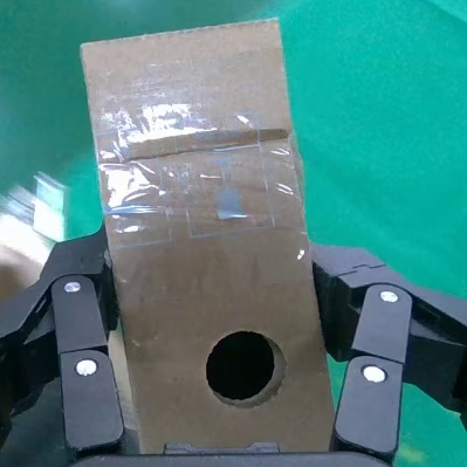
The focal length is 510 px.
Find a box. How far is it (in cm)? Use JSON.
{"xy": [197, 156], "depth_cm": 12.6}
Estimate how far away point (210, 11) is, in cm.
61.7
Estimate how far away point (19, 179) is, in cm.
58.0
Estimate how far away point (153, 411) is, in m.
0.13
